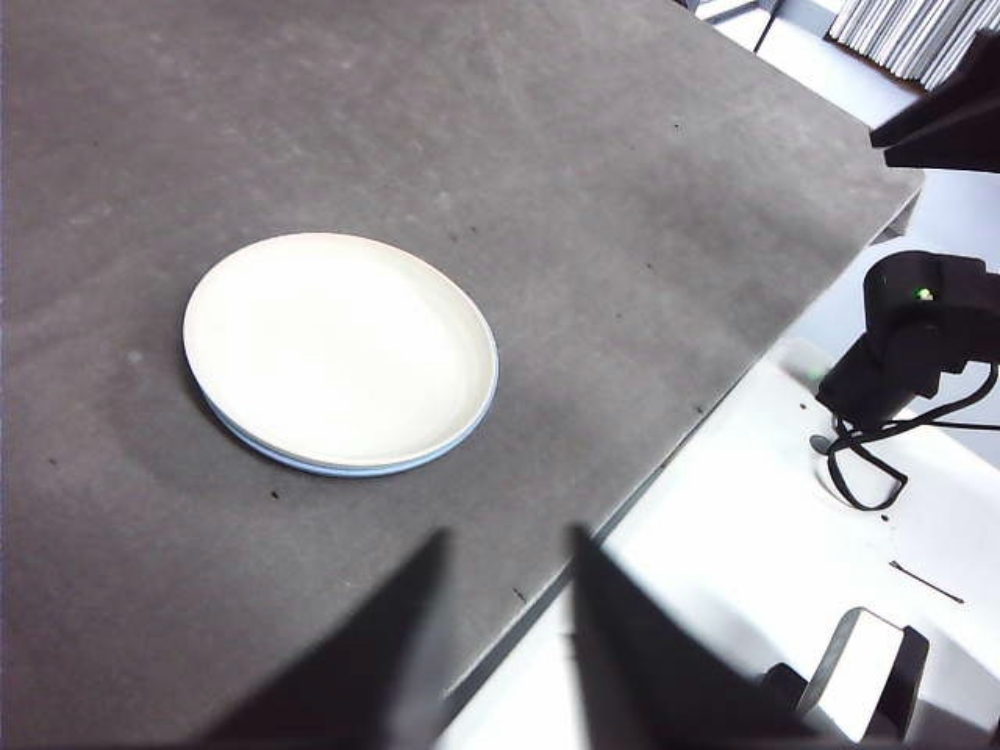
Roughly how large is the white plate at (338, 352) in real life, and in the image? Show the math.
Actual size ≈ 20.6 cm
Edge pixels: (186, 353), (496, 353)
Size in the image = 496 − 186 = 310 px
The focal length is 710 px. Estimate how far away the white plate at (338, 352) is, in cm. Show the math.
Depth = focal length × actual size / size in the image = 710 × 20.6 / 310 = 47.2 cm
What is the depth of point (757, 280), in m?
0.682
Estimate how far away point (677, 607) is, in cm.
44.8
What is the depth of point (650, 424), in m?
0.536
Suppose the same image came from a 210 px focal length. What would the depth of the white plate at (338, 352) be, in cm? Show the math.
Depth = focal length × actual size / size in the image = 210 × 20.6 / 310 = 14.0 cm
